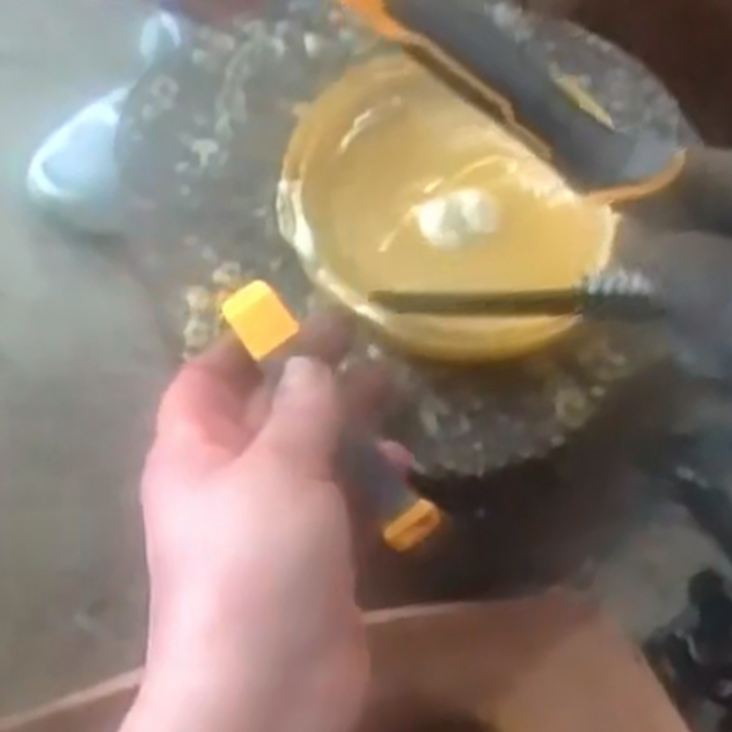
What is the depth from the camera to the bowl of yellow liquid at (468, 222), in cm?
46.3
